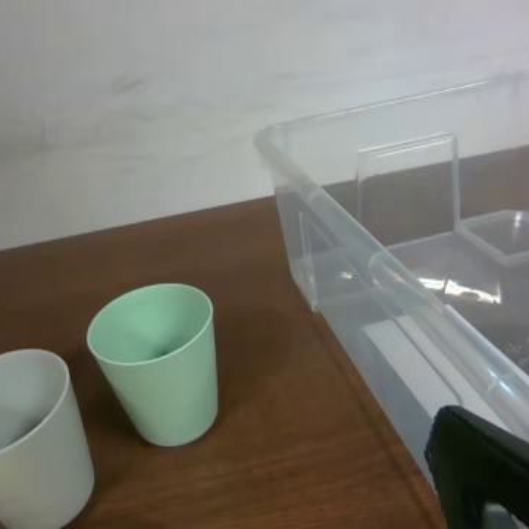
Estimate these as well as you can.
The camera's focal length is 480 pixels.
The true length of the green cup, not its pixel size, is 4.0 inches.
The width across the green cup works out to 2.6 inches.
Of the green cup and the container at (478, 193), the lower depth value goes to the green cup.
